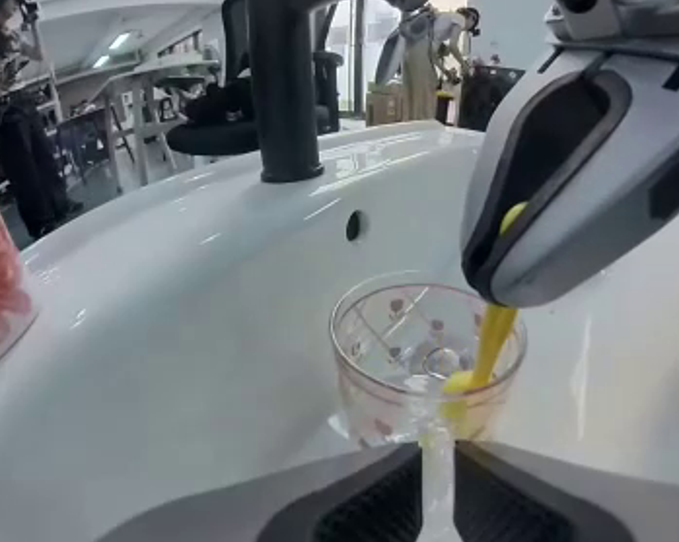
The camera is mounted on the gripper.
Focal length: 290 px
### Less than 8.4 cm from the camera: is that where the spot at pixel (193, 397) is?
no

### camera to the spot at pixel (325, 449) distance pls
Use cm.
17.0

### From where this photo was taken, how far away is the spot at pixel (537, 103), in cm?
9.0

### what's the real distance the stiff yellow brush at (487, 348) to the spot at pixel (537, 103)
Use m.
0.104

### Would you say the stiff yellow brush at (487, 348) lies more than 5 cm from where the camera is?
yes

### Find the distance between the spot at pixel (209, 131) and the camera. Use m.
0.922

